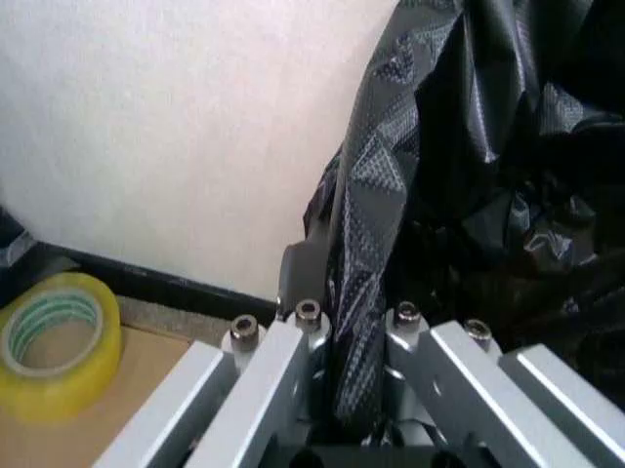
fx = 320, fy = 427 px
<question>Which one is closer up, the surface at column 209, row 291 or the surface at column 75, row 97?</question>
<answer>surface at column 75, row 97</answer>
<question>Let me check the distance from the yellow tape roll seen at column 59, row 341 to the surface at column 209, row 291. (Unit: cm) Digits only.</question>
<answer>19.3</answer>
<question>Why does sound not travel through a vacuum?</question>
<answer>Sound requires a medium of particles to carry its vibrations, and a vacuum has none.</answer>
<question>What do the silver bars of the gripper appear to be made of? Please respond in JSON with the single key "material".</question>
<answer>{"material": "metal"}</answer>
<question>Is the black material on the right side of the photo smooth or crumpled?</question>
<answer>Crumpled.</answer>
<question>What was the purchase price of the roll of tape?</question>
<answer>Cannot be determined from the photo.</answer>
